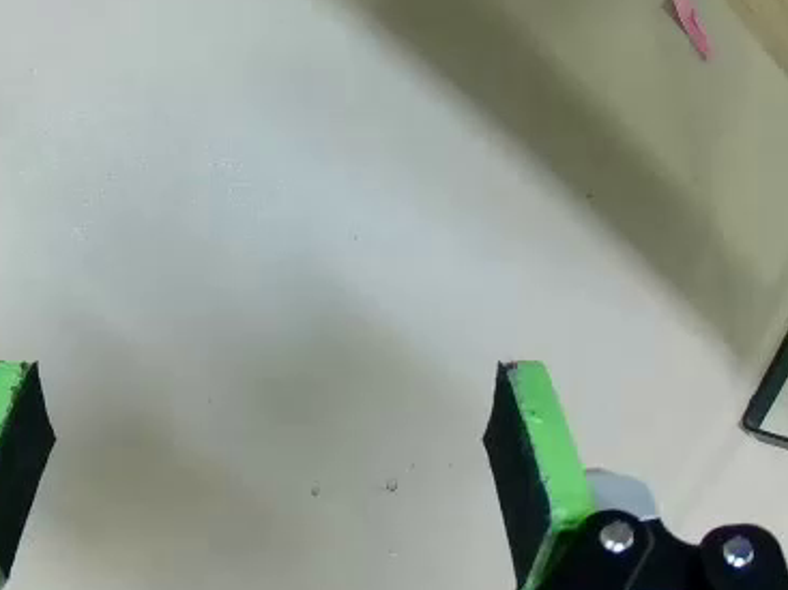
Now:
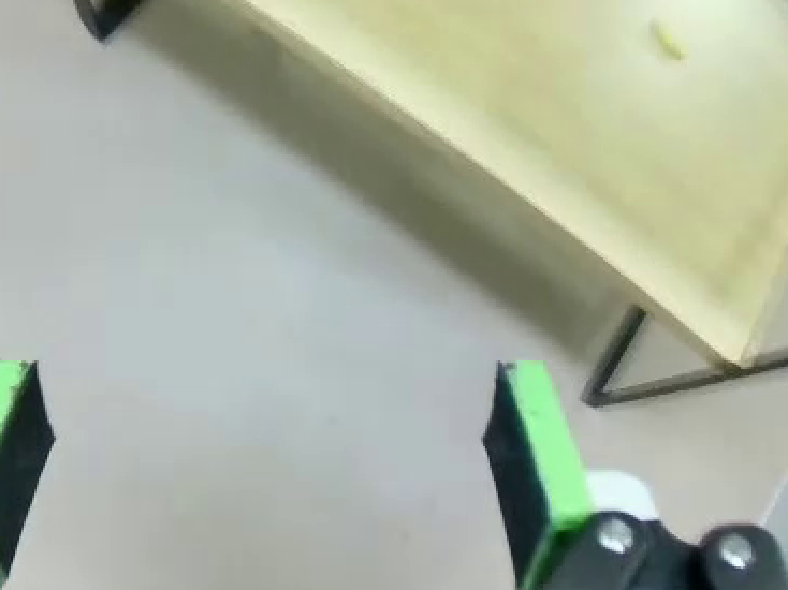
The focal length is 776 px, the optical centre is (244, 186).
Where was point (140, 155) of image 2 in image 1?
out of view
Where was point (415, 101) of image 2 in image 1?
out of view
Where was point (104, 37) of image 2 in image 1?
out of view
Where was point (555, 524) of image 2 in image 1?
on the gripper
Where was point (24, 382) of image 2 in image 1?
on the gripper
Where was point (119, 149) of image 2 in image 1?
out of view
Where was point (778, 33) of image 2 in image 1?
out of view
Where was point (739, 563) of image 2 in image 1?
on the gripper
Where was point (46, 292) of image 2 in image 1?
out of view
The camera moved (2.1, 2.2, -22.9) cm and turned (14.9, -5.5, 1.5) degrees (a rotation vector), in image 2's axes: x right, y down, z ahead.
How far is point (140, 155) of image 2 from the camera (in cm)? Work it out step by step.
In image 1: out of view, so can't triangulate
Estimated depth ≈ 48.5 cm
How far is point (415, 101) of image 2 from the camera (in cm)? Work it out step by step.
In image 1: out of view, so can't triangulate
Estimated depth ≈ 32.3 cm
